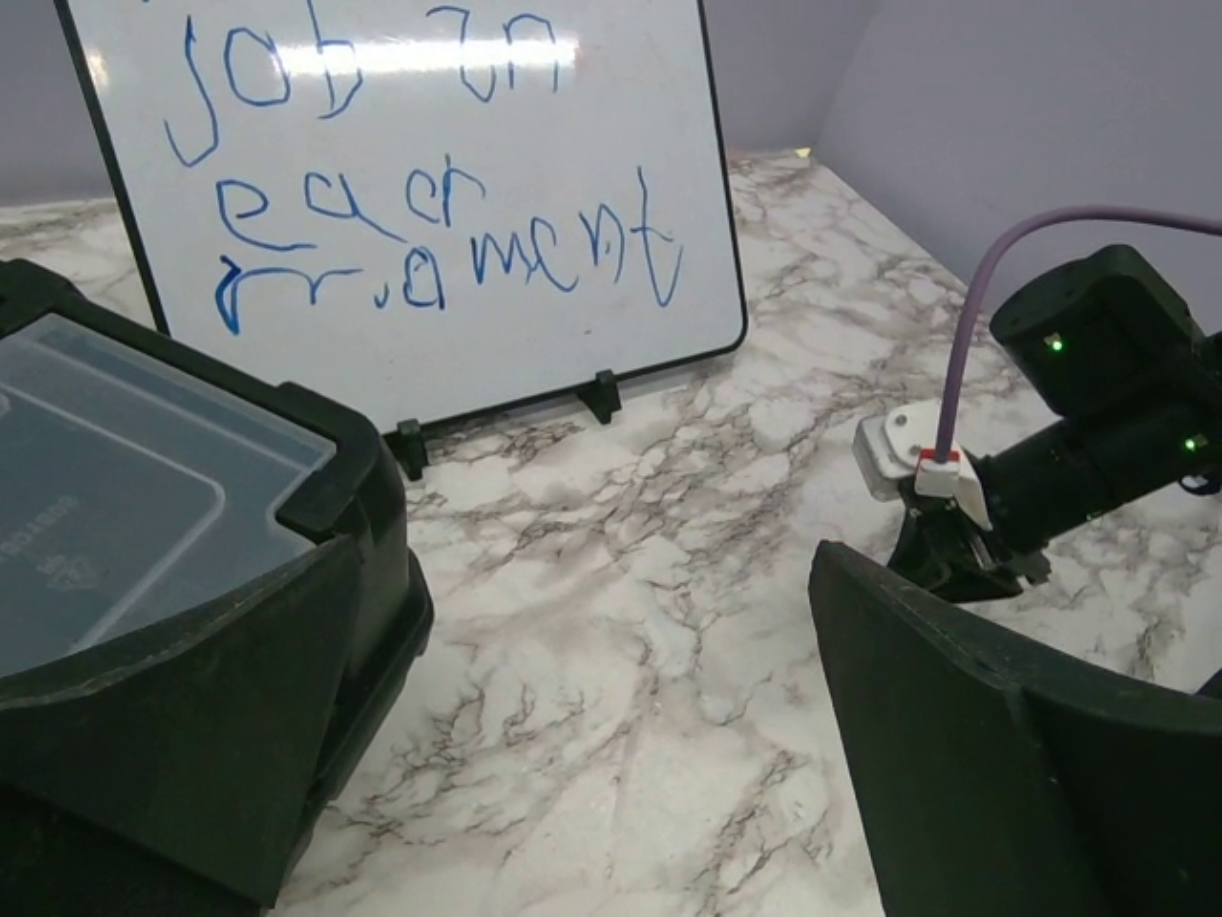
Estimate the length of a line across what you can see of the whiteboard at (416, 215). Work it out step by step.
Physical span ≈ 41.3 cm
Edges: (125, 215), (730, 215)
Span in the image = 730 - 125 = 605 px
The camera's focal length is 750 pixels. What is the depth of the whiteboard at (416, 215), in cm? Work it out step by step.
Distance = focal length · physical span / span in the image = 750 · 41.3 / 605 = 51.2 cm
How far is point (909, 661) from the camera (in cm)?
10.3
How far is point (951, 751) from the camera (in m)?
0.090
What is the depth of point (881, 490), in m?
0.386
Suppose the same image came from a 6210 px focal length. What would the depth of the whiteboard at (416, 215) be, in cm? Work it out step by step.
Distance = focal length · physical span / span in the image = 6210 · 41.3 / 605 = 423.9 cm
